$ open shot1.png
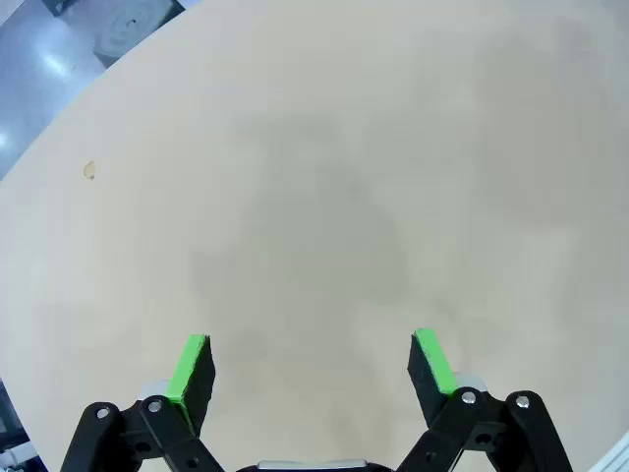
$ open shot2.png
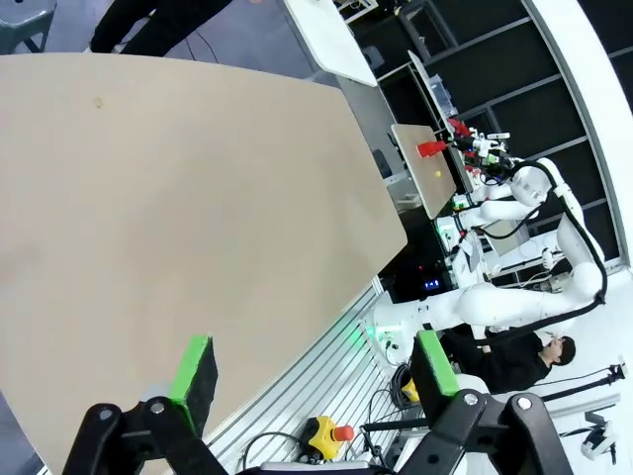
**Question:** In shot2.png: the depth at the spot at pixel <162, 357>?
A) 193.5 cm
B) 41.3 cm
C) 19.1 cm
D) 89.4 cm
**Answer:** B

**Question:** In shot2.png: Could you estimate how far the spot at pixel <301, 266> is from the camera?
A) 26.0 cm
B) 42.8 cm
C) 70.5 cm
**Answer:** C

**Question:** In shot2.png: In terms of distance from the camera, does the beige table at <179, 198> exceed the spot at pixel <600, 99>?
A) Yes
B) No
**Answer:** B

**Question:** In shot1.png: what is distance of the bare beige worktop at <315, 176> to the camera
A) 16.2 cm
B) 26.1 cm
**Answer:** B

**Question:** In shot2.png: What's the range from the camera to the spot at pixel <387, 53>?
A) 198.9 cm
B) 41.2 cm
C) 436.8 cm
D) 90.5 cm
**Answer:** C

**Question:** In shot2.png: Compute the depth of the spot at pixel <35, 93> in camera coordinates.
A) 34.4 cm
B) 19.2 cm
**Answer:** A

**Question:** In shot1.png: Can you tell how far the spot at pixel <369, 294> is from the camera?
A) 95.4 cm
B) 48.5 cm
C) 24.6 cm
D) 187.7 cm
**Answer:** C

